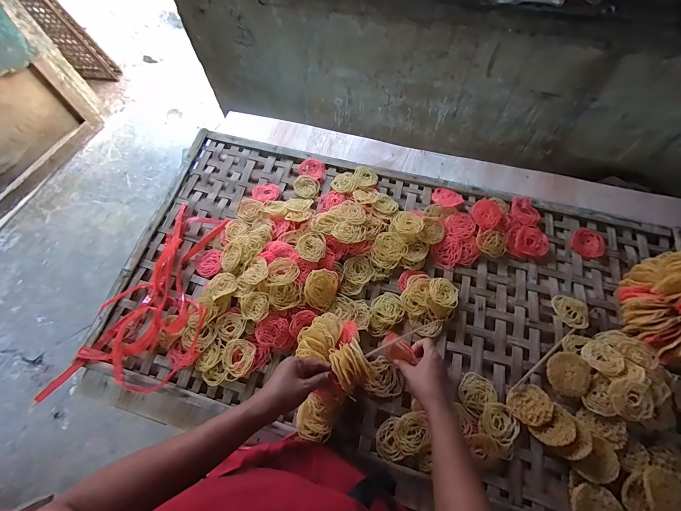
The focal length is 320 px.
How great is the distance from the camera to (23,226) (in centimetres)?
159.8

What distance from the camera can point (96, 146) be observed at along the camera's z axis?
1737 mm

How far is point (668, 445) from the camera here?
529 millimetres

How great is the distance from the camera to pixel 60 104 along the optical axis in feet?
5.210

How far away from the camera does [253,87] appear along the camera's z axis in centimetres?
136.4

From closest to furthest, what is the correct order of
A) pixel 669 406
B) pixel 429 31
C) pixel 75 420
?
pixel 669 406 < pixel 429 31 < pixel 75 420

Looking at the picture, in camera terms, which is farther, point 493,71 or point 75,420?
point 75,420

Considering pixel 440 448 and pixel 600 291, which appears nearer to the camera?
pixel 440 448

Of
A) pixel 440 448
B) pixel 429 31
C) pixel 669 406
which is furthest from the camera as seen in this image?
pixel 429 31

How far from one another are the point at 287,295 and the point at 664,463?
2.241 feet

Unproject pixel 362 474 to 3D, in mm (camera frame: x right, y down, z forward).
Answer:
(30, 292, 429)

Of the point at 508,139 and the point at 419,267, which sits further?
the point at 508,139

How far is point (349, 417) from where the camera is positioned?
0.582m

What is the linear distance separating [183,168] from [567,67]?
1.176 m

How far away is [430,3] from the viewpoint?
95.9 cm

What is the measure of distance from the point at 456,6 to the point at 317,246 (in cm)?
86.2

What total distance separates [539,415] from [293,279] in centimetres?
49.9

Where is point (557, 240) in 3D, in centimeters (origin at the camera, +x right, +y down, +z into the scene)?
(48.0, -3.4, 71.2)

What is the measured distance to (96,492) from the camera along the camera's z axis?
0.328 m

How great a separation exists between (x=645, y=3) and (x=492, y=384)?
1.119 metres

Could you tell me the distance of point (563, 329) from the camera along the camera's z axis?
0.623 m

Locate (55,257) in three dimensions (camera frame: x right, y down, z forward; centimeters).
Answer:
(-131.2, 0.9, 148.0)

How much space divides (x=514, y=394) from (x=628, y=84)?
106.5 cm
